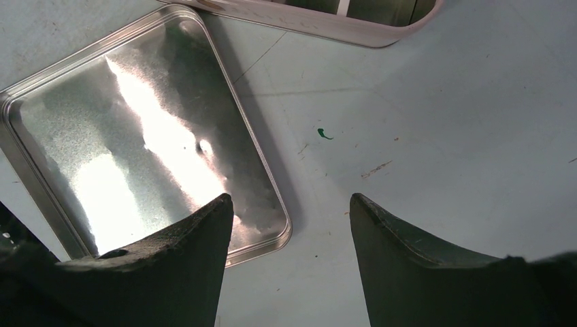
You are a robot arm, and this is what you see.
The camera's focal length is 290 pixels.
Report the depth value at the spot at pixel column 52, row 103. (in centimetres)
around 22.0 centimetres
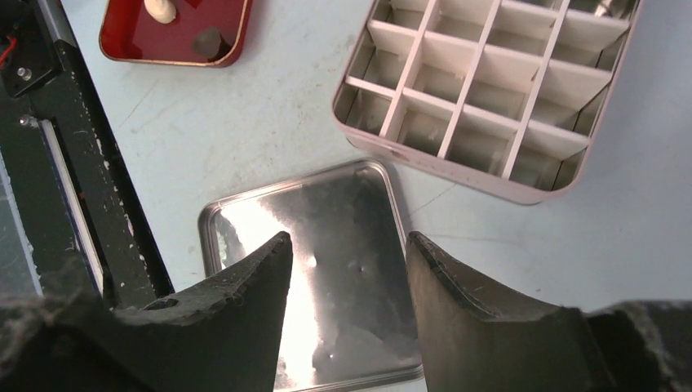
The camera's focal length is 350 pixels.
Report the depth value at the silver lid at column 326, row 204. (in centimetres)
around 31.9 centimetres
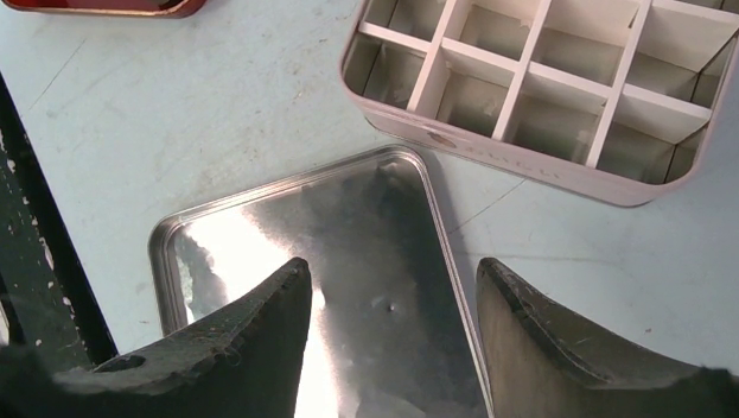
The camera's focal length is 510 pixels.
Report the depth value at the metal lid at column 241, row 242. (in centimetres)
around 33.0 centimetres
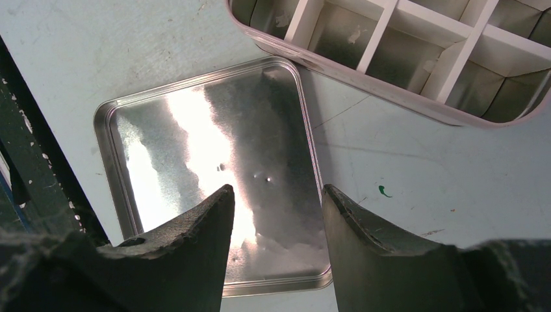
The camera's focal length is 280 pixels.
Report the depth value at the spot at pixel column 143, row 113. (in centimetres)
around 24.5 centimetres
